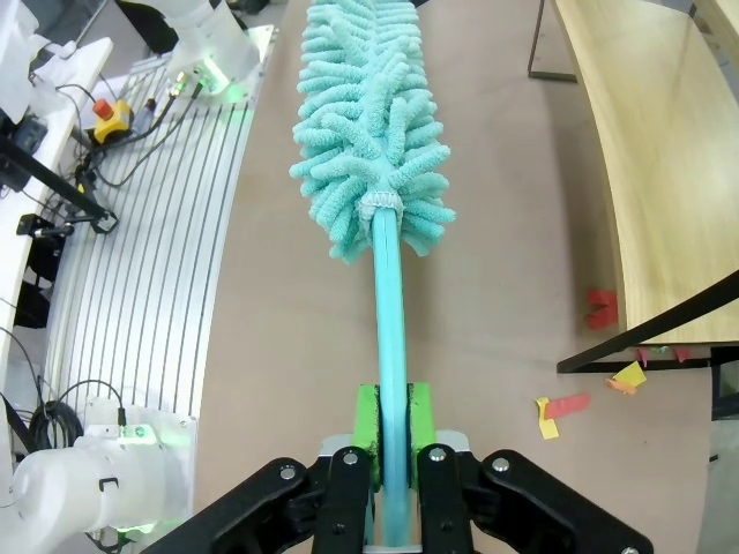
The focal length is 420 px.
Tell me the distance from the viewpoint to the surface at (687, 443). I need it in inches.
The surface at (687, 443) lies at roughly 12.0 in from the camera.
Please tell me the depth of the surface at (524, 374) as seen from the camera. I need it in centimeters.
The estimated depth of the surface at (524, 374) from the camera is 37.9 cm.
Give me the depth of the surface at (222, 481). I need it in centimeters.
Seen from the camera, the surface at (222, 481) lies at a depth of 43.4 cm.
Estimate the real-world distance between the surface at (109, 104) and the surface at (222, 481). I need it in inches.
The surface at (109, 104) and the surface at (222, 481) are 36.3 in apart.
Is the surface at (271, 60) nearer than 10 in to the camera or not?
no
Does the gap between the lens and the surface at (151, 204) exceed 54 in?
no
